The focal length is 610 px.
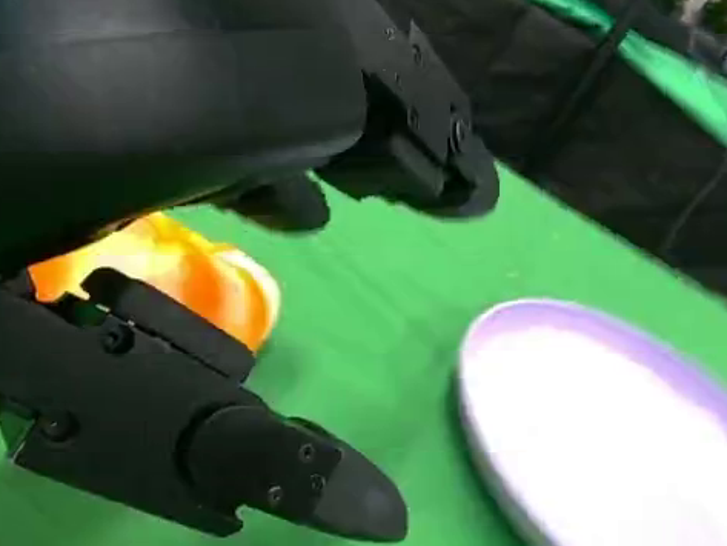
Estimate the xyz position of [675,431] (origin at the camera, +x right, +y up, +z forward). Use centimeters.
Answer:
(16.9, -8.6, 31.7)

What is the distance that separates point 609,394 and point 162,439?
0.28m

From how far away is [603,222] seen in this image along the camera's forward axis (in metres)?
0.94

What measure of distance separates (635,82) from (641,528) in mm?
758

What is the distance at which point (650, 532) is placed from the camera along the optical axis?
25.4 cm

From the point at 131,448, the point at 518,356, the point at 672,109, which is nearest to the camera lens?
the point at 131,448

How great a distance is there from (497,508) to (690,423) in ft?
0.52

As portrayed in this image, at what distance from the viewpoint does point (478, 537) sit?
21.6 centimetres

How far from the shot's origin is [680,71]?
37.83 inches

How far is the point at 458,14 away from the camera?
90.2cm

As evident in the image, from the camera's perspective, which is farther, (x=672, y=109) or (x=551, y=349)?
(x=672, y=109)

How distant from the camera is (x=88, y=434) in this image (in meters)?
0.08

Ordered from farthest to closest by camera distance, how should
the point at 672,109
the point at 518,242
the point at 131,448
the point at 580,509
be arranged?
1. the point at 672,109
2. the point at 518,242
3. the point at 580,509
4. the point at 131,448

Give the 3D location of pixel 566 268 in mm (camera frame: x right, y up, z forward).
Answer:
(145, 3, 430)

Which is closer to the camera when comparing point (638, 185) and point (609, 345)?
point (609, 345)

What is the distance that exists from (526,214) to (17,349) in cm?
43.5

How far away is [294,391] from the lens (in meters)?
0.24

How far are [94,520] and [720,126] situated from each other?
3.025ft

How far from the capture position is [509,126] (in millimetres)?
936

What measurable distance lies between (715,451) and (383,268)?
203 mm

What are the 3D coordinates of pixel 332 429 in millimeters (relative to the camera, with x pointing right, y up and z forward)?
(-12, -60, 228)

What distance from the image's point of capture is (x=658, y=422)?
1.044 ft
